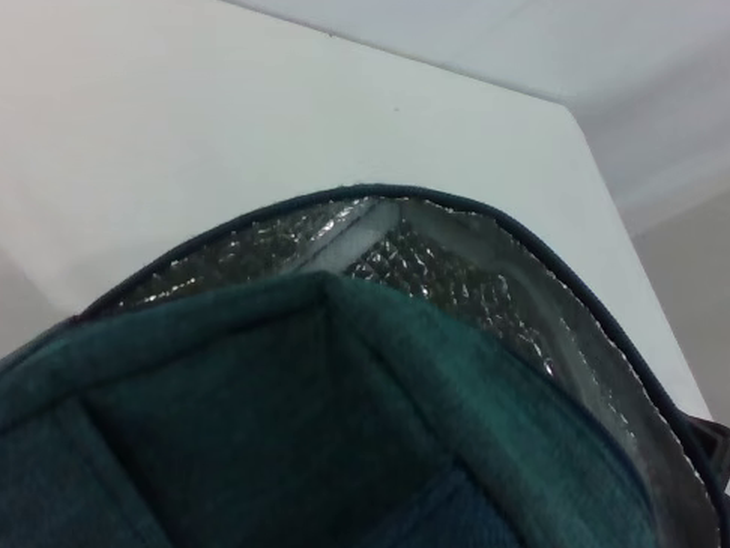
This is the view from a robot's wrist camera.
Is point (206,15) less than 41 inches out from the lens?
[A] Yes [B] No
[A] Yes
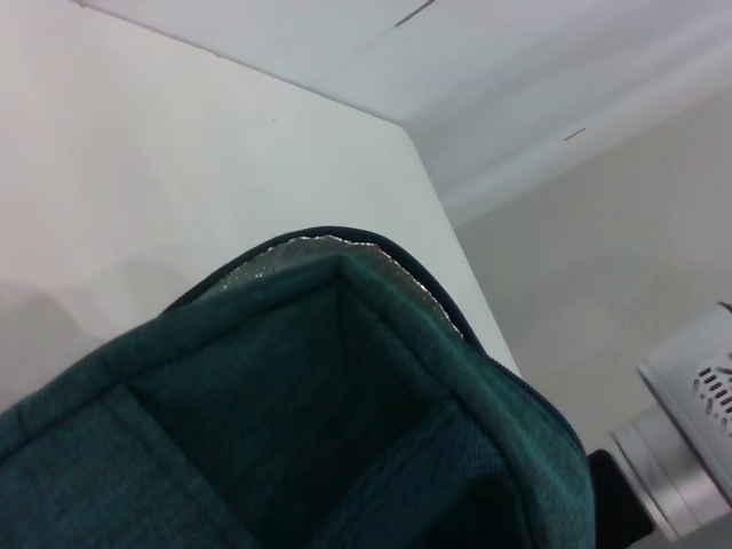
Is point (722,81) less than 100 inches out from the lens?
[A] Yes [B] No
[A] Yes
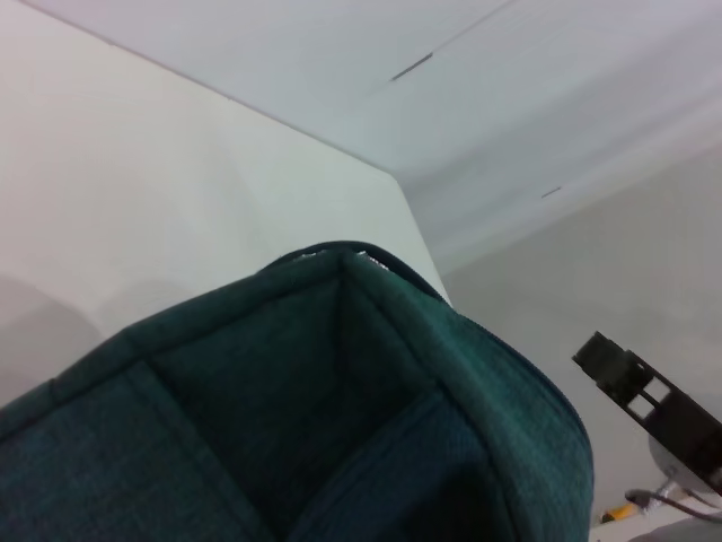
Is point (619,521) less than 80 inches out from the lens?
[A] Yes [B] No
[A] Yes
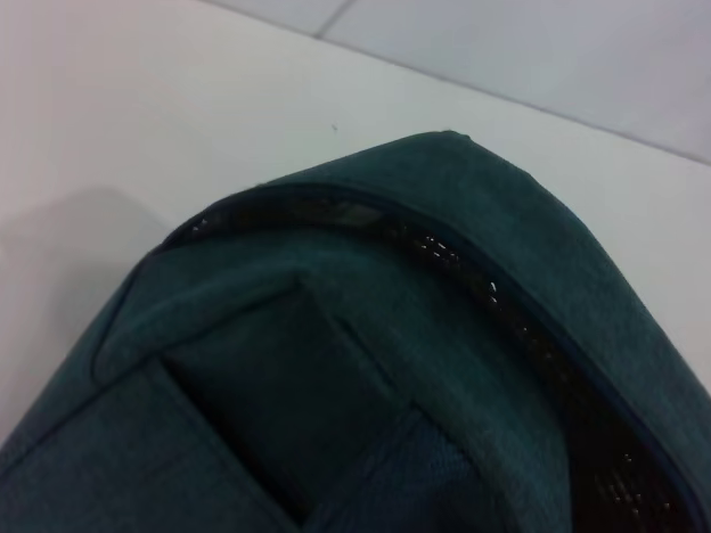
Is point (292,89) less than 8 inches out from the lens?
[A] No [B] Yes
[A] No
